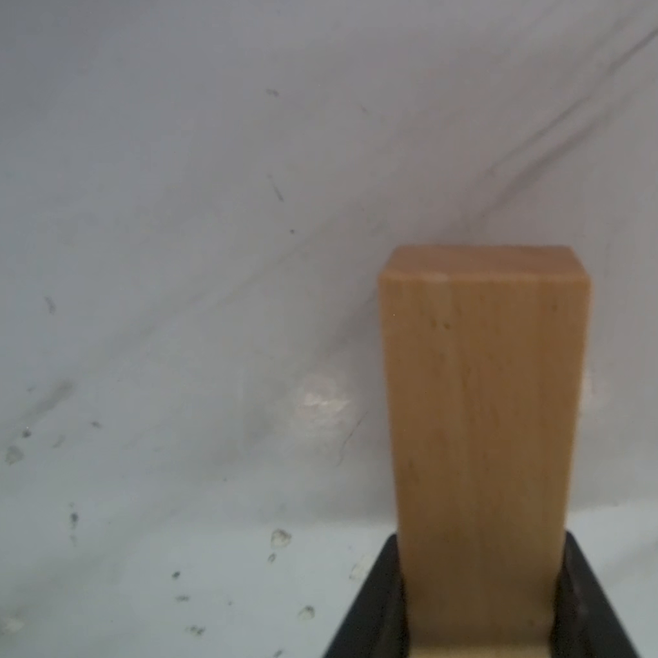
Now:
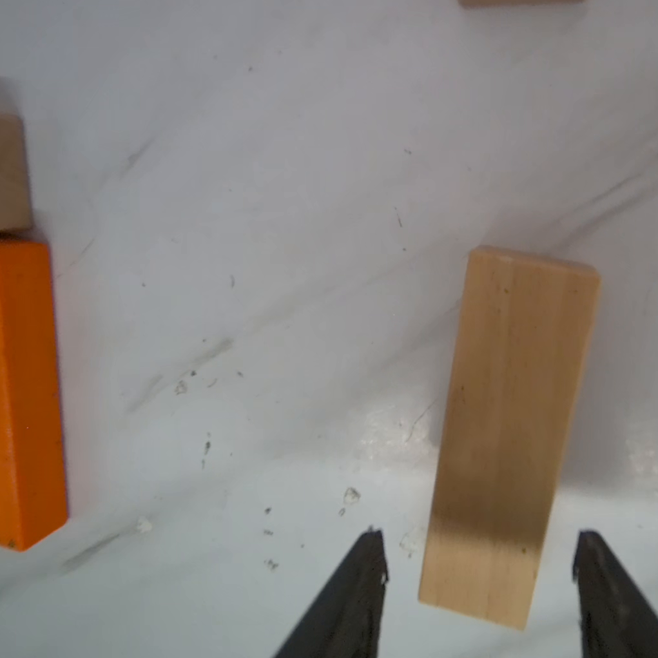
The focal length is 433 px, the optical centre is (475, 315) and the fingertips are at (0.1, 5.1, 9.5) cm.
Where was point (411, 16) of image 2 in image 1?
out of view
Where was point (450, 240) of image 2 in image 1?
[353, 212]
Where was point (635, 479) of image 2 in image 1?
[601, 457]
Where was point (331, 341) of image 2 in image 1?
[214, 363]
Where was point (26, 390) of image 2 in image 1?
out of view
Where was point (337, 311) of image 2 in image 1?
[214, 324]
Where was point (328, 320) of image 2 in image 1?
[204, 337]
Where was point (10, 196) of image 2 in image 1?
out of view
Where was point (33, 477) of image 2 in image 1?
out of view
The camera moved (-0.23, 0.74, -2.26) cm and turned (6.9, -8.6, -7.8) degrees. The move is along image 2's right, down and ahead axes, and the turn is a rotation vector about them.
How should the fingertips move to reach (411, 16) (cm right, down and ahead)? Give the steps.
Same point in image 1: out of view, so can't triangulate
Estimated depth ≈ 9.7 cm
Right of the camera ≈ -1.4 cm
Down from the camera ≈ -6.3 cm
From the fingertips = (right, down, depth) - fingertips = (-1.4, -6.3, 9.7) - (0.1, 5.1, 9.5) = (-1.5, -11.4, 0.2) cm
Between the fingers? no
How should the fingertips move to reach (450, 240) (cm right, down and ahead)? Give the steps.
Same point in image 1: (353, 212)
Lens distortion: small
Corrected for the turn = (353, 212) rotated by (-6.9, 8.6, 7.8) degrees = (433, 257)
Disparity in x = 433 - 450 = -17 px
Pixels from centre = 433 - 475 = -42 px
Depth = (focal length · move right - pixels from centre · move ahead) / disparity = (433 · (-0.23) - (-42) · (-2.26)) / (-17) = (-99.59 - 94.92) / (-17) = -194.51 / (-17) = 11.4 cm
Right of the camera ≈ -0.7 cm
Down from the camera ≈ -1.8 cm
From the fingertips = (right, down, depth) - fingertips = (-0.7, -1.8, 11.4) - (0.1, 5.1, 9.5) = (-0.8, -6.9, 1.9) cm
Between the fingers? no
